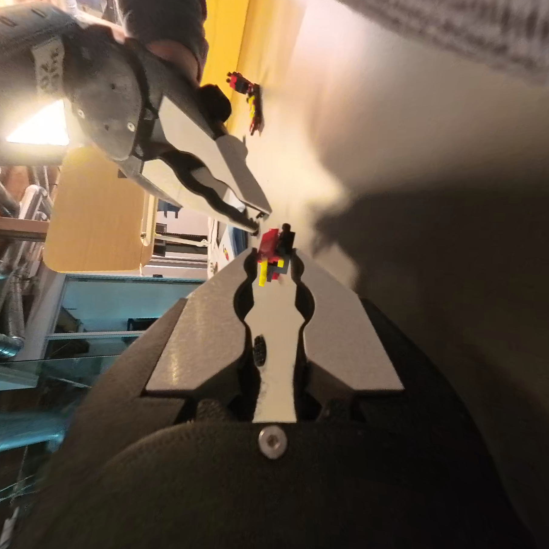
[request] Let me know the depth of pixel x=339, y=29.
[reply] That's 16.0 centimeters.
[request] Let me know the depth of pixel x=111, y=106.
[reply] That's 17.0 centimeters.
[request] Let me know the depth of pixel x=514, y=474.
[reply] That's 6.5 centimeters.
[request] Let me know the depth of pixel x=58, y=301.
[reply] That's 353.2 centimeters.
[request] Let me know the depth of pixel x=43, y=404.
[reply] That's 395.4 centimeters.
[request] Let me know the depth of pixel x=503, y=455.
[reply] That's 6.8 centimeters.
